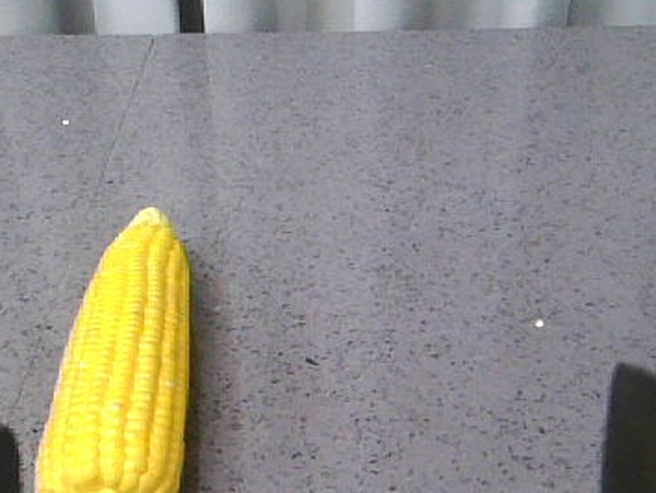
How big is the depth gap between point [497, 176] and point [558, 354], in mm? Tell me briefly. Subtracting the depth of point [558, 354] from that of point [497, 176] gives 118 millimetres.
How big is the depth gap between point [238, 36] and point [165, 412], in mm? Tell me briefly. Subtracting the depth of point [165, 412] from that of point [238, 36] gives 359 millimetres.
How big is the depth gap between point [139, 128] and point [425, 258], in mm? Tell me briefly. Subtracting the depth of point [425, 258] from that of point [139, 128] gives 109 millimetres.
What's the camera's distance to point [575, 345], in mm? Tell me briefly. Point [575, 345] appears at a camera distance of 407 millimetres.
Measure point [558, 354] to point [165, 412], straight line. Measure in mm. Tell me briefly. Measured in 3D, the distance from point [558, 354] to point [165, 412] is 177 millimetres.
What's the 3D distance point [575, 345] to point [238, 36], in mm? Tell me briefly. The actual distance between point [575, 345] and point [238, 36] is close to 384 millimetres.
